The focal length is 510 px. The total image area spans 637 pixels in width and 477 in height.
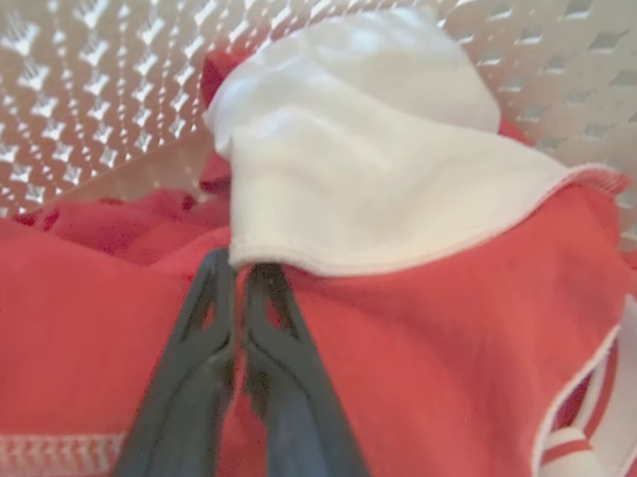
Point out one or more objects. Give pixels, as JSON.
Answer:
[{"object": "white cloth", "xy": [365, 142]}]

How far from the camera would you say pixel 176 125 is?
16.3 cm

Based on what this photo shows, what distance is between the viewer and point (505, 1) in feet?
0.47

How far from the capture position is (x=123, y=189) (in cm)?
16.5

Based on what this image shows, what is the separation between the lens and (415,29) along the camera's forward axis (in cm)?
14.7

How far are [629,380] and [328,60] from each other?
5.76 inches

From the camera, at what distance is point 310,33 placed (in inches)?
5.33

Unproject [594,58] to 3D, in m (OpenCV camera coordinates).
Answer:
(0.077, -0.051, 0.147)

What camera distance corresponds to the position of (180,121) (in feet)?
0.53

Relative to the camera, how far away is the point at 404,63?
0.14 metres

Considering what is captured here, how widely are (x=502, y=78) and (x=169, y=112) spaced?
0.11 meters

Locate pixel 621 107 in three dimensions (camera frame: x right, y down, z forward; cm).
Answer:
(8.6, -3.8, 15.3)

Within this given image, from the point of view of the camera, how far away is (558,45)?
0.492 feet
